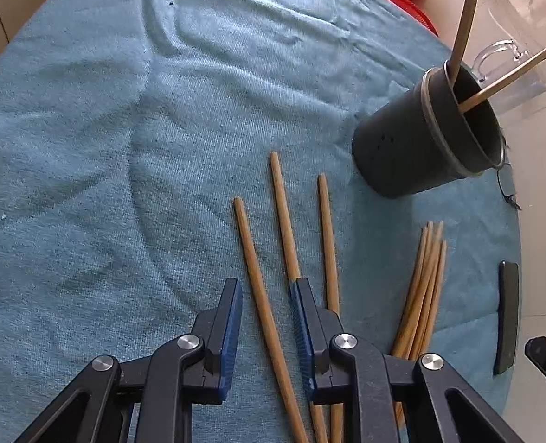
Q: In this picture, how far from the camera is the spot at <406, 368>? Use cm. Number only.
A: 7.1
Q: In this picture, how far from the camera is the spot at <219, 26>? Use cm. Number only.
A: 19.4
Q: At what distance from the camera does the spot at <390, 13> appear? Use cm. Number only.
A: 33.0
Q: Looking at this photo, is the spot at <167, 367> farther from the camera than the spot at <457, 77>?
A: No.
Q: How far into the scene is the spot at <333, 61>, counting from the camera? Use cm. Number only.
A: 23.7
Q: The spot at <406, 368> and the spot at <219, 26>: distance? Use cm. Number only.
A: 25.4
Q: Give the depth of the spot at <412, 243> relative to the camera. Use cm. Number only.
A: 22.6
Q: Q: distance between the spot at <412, 243> and the spot at <390, 13>? Use cm. Number only.
A: 36.4
